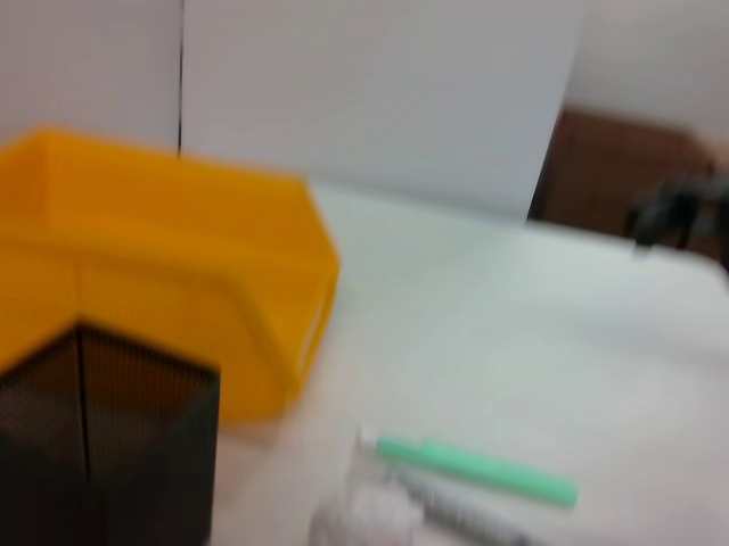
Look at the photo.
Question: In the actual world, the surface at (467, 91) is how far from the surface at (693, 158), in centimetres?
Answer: 214.0 centimetres.

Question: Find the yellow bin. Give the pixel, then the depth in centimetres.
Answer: (172, 262), 35.3 centimetres

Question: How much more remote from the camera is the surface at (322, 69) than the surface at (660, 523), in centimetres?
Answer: 34.3 centimetres.

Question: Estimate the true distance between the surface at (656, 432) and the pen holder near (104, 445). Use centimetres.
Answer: 36.3 centimetres.

